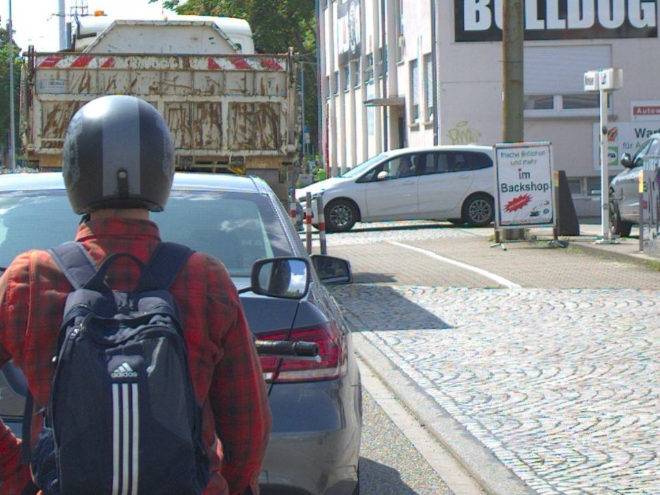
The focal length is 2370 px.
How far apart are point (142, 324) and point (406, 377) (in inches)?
456

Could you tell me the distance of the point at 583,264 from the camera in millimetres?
29194

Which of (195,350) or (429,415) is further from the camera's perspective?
(429,415)

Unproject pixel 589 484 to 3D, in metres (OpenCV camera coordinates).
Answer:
(1.18, 1.08, 10.90)

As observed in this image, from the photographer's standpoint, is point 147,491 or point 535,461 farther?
point 535,461

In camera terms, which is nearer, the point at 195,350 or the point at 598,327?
the point at 195,350

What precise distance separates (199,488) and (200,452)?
0.07 meters

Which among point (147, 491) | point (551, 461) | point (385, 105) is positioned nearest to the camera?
point (147, 491)

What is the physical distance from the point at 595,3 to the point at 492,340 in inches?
1247

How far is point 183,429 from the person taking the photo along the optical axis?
4.59 m

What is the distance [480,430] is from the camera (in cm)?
1327

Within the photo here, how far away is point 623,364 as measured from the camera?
16.6 m

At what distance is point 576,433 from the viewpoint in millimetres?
12898

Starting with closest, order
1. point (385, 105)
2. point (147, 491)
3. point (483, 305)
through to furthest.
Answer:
point (147, 491), point (483, 305), point (385, 105)

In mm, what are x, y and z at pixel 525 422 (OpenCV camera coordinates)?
(1105, 981, 13461)

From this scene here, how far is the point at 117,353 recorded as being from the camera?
15.4 ft

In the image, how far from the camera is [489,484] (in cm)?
1140

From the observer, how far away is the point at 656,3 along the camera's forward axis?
49.9 metres

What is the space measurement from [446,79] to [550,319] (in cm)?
3208

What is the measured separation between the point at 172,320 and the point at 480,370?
12.0 metres

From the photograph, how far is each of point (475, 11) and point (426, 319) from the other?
28772 millimetres

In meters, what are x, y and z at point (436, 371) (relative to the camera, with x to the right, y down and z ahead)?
(0.74, 0.86, 16.63)

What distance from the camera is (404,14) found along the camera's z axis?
6315cm
